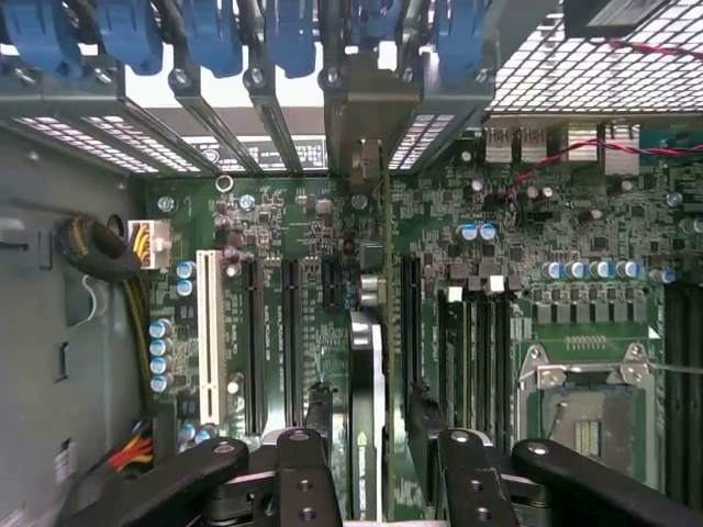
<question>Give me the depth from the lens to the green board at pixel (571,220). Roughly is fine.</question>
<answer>~9 inches.</answer>
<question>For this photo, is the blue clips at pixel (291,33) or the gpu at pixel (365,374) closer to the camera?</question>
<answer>The blue clips.</answer>
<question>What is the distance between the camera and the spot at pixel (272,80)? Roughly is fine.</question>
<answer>~5 inches.</answer>
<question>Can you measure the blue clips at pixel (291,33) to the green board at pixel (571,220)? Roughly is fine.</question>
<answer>~7 inches.</answer>
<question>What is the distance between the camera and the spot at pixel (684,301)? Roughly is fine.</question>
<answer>~9 inches.</answer>
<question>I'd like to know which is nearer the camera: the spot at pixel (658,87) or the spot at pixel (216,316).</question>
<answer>The spot at pixel (658,87).</answer>
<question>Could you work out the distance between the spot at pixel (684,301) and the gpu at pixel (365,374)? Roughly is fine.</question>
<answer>~7 inches.</answer>
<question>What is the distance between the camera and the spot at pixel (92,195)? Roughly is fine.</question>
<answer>~7 inches.</answer>
